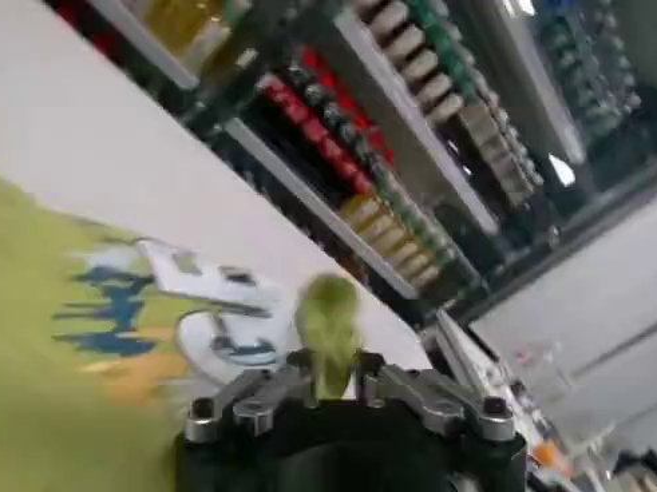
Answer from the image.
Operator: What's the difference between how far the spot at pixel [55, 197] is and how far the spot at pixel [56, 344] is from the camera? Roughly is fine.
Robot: Approximately 7 cm
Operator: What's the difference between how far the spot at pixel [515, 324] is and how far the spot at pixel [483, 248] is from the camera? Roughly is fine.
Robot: Approximately 136 cm
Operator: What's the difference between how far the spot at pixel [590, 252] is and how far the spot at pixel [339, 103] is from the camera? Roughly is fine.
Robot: Approximately 151 cm
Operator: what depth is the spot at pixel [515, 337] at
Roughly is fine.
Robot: Approximately 297 cm
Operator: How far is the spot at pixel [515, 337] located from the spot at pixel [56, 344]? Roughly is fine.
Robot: Approximately 312 cm
